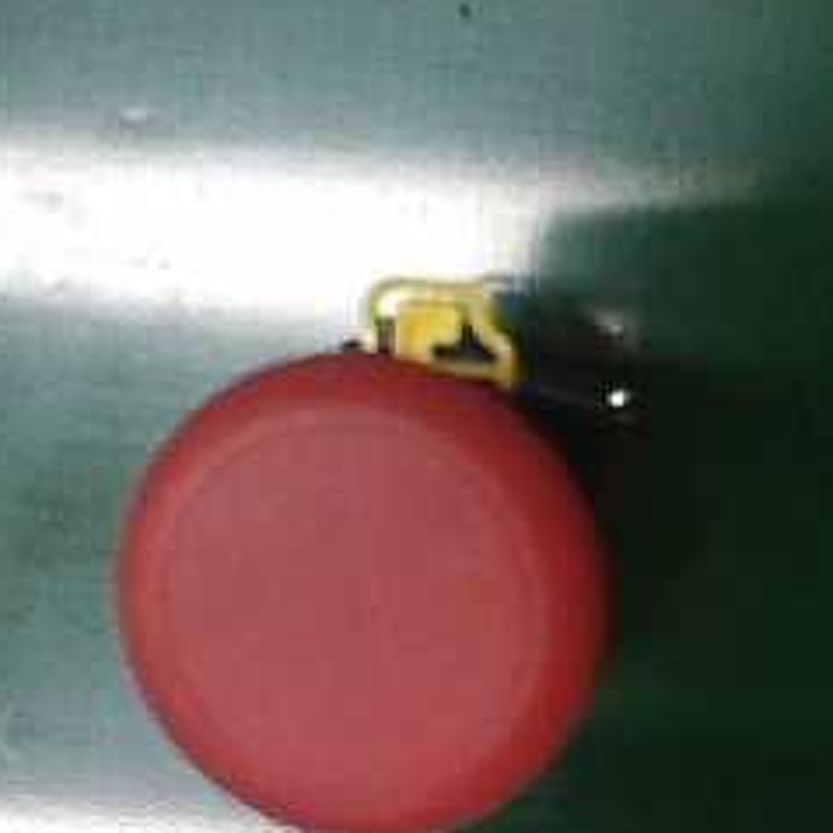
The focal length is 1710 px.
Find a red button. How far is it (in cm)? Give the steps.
Location: (365, 596)
Edges: (120, 596), (603, 596)
Size in pixels = 603 - 120 = 483 px
Actual size ≈ 3.8 cm
Depth = focal length × actual size / size in pixels = 1710 × 3.8 / 483 = 13.5 cm
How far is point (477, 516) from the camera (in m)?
0.130
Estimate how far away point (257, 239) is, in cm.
19.6
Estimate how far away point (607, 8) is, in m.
0.188
